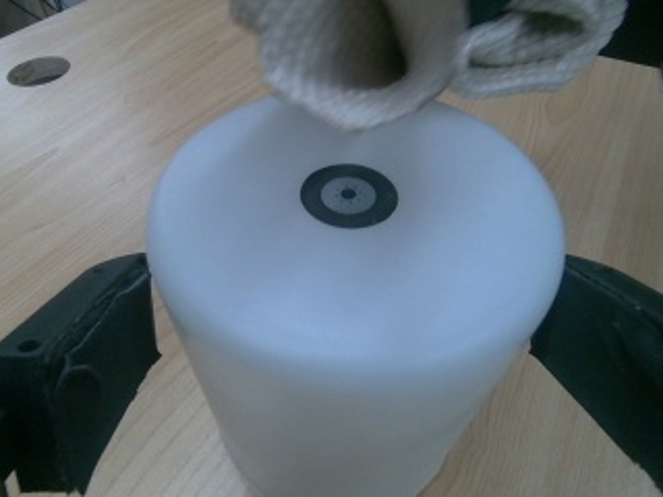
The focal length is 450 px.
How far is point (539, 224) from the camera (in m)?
0.072
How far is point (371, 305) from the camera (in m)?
0.063
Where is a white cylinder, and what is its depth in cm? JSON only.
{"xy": [357, 305], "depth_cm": 6.3}
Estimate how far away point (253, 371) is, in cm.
6.4
